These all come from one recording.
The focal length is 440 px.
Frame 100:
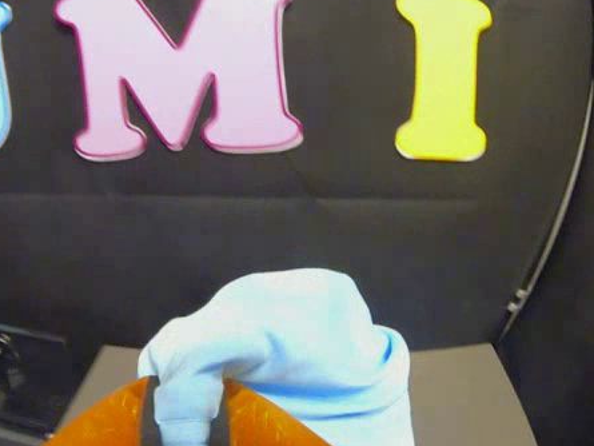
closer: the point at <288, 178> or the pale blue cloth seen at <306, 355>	pale blue cloth seen at <306, 355>
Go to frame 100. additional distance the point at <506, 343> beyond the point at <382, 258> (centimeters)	14
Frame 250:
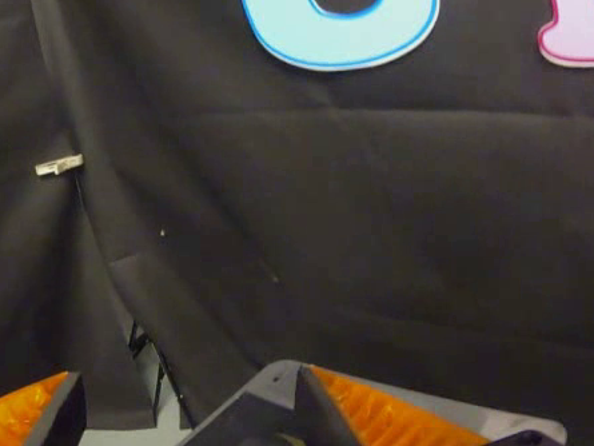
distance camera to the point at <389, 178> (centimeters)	60
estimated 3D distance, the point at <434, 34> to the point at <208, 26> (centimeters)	35
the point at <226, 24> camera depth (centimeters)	60
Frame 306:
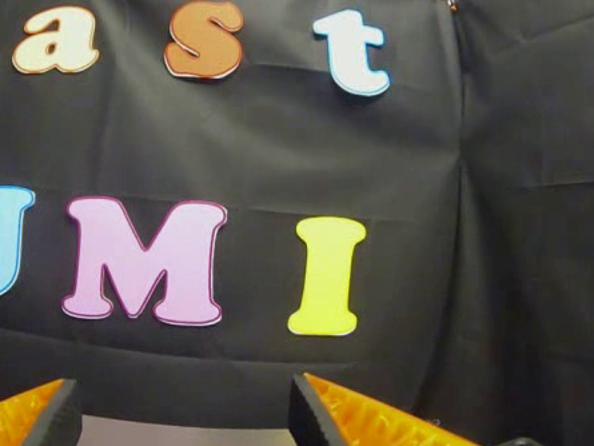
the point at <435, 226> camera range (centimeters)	102
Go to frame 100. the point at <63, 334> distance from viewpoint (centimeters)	76
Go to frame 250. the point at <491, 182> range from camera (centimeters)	53
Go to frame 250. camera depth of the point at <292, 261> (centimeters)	75
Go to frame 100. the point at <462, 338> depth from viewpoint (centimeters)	86
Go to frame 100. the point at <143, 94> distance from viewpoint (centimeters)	58
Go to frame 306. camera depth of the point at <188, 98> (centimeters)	95
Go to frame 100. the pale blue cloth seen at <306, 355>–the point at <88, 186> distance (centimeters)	60
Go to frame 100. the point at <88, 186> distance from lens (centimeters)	64
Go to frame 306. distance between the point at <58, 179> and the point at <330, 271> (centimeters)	66
